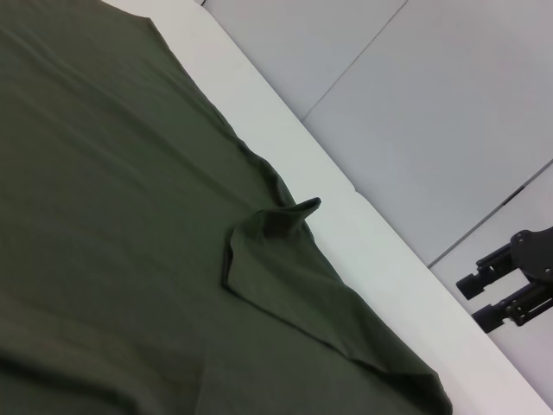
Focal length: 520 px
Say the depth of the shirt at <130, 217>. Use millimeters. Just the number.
400

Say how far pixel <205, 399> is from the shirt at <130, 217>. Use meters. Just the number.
0.153

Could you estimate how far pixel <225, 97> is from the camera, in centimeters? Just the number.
81.5

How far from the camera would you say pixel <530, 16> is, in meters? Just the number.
0.834

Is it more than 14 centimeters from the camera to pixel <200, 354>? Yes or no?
Yes.

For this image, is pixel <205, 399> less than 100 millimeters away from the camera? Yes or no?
No.

